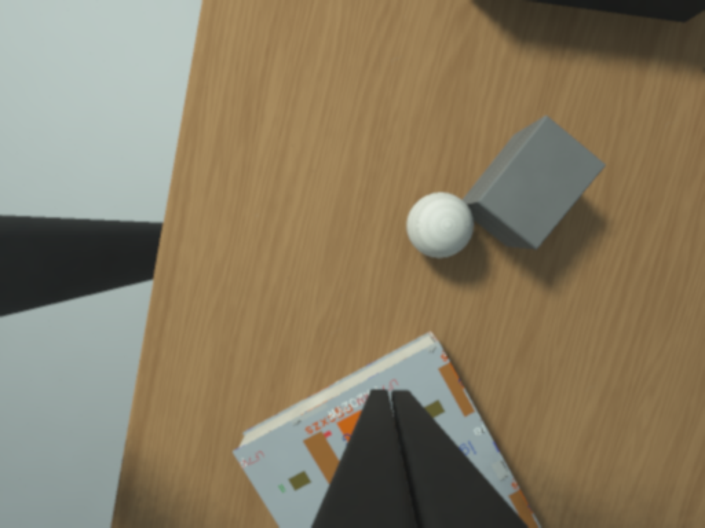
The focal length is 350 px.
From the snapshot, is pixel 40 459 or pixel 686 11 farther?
pixel 40 459

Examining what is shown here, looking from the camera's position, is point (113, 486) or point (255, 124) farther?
point (113, 486)

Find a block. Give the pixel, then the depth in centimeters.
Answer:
[532, 184], 21.0 centimeters

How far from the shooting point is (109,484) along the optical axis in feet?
4.20

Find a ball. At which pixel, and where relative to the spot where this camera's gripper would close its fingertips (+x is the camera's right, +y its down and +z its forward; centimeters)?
(439, 224), offset (4.1, -6.6, 10.0)

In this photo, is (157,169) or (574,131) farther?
(157,169)

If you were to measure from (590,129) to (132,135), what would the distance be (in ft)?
4.34

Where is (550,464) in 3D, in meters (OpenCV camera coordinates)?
(0.153, 0.155, 0.272)

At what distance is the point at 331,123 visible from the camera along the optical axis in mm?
248

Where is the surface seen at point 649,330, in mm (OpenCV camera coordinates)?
(221, 50, 263)

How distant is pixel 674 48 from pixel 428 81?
6.73 inches

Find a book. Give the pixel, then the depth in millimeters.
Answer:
[327,418], 244 millimeters

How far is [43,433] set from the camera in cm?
126.3

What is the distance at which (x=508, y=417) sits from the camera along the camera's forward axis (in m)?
0.27

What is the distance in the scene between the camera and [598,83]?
246 mm

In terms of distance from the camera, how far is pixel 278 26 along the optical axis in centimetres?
24.2

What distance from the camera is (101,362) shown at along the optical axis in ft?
4.06

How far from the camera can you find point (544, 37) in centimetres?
24.3

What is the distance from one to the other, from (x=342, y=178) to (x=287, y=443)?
19.1 centimetres

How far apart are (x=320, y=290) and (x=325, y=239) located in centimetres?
3.8
